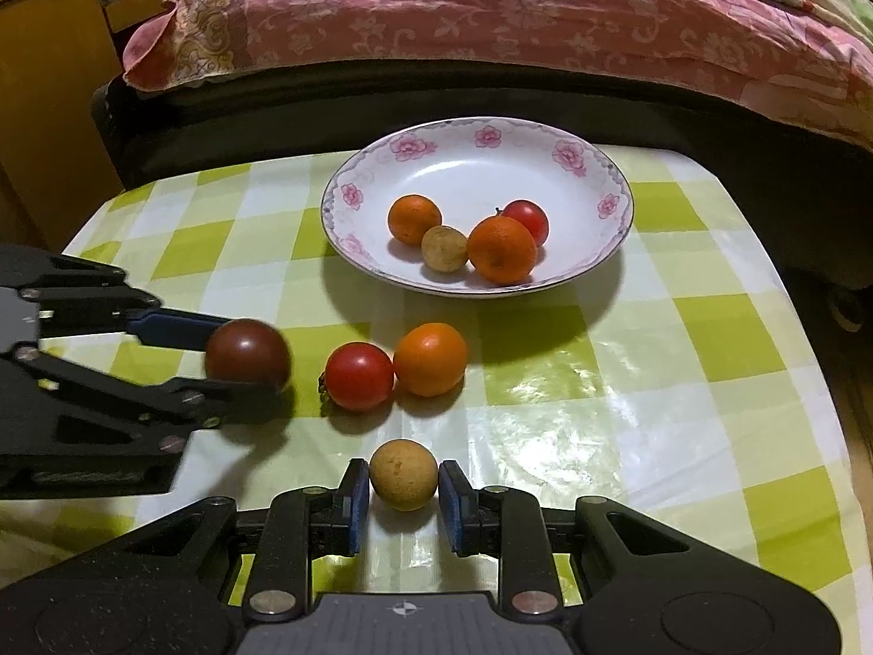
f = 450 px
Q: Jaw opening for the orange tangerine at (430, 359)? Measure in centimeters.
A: 3.3
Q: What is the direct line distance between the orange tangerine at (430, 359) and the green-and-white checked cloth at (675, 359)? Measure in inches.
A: 4.8
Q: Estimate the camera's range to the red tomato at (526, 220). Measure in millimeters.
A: 218
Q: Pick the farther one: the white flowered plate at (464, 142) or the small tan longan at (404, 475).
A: white flowered plate
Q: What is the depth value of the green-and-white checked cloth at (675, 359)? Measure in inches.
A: 7.5
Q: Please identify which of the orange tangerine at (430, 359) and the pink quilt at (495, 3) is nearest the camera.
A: orange tangerine
